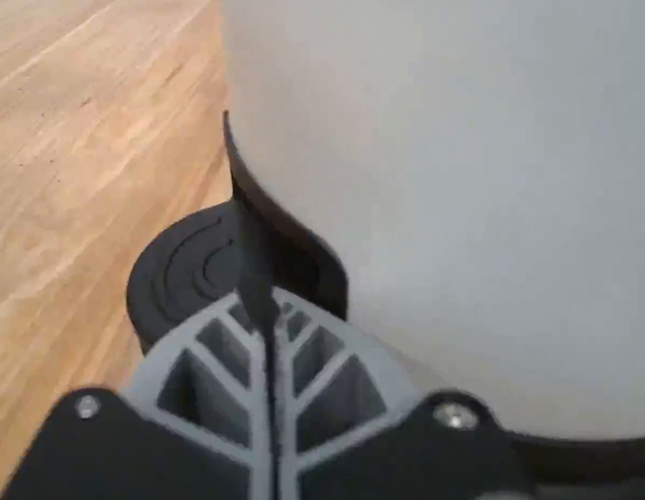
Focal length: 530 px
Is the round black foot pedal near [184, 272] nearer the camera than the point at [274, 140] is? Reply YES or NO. NO.
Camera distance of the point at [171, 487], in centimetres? Roughly 6.5 centimetres from the viewpoint.
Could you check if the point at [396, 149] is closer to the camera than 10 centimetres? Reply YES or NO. YES.
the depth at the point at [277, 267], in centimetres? 12.1 centimetres, roughly.
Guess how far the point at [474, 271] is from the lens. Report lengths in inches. I'd estimate 3.5 inches.
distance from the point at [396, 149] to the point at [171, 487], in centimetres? About 5.8 centimetres, straight-line.
